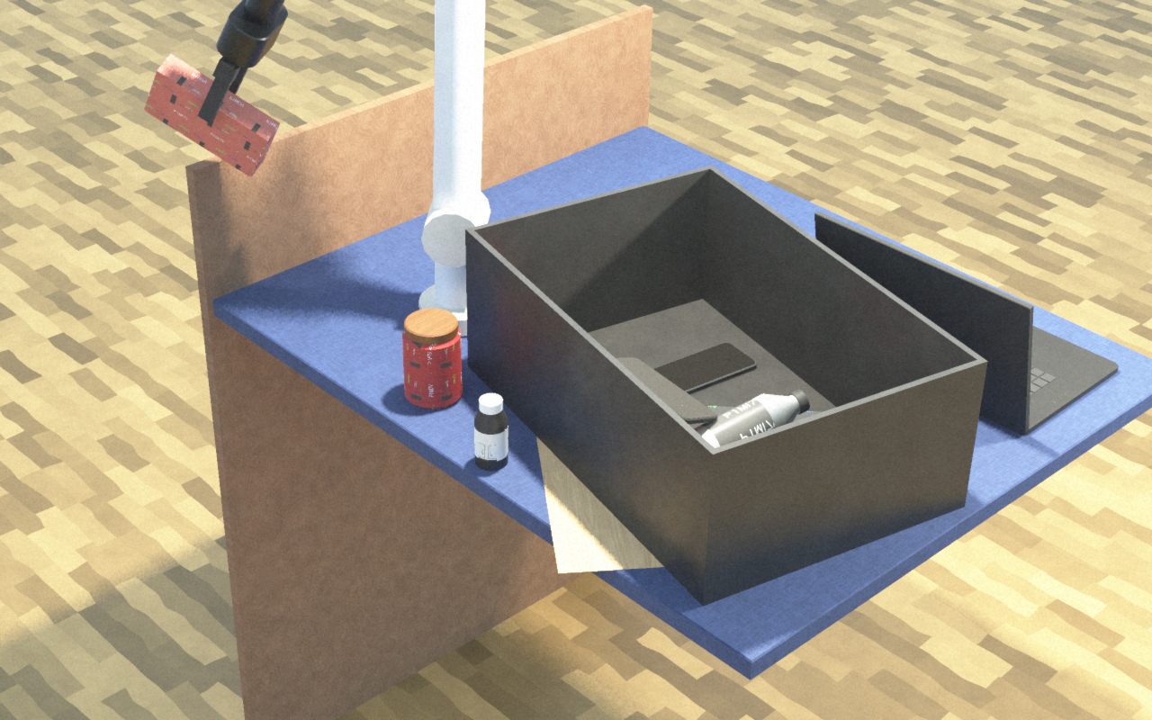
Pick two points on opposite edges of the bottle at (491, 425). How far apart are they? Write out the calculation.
True span ≈ 10.4 cm
Edges: (491, 393), (491, 470)
Apparent span = 470 − 393 = 77 px
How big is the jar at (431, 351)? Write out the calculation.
True span ≈ 13.6 cm
Edges: (431, 308), (433, 408)
Apparent span = √((433 − 431)² + (408 − 308)²) = 100 px
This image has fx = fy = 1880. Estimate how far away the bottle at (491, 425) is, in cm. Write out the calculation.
Distance = focal length × true span ÷ apparent span = 1880 × 10.4 ÷ 77 = 253.9 cm
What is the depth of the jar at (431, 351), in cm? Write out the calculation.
Distance = focal length × true span ÷ apparent span = 1880 × 13.6 ÷ 100 = 255.7 cm
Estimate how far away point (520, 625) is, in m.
3.63
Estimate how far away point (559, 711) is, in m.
3.44
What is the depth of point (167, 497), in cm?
396.5
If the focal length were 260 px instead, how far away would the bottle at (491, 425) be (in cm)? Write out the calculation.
Distance = focal length × true span ÷ apparent span = 260 × 10.4 ÷ 77 = 35.1 cm
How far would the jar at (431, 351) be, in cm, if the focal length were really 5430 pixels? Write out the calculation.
Distance = focal length × true span ÷ apparent span = 5430 × 13.6 ÷ 100 = 738.5 cm
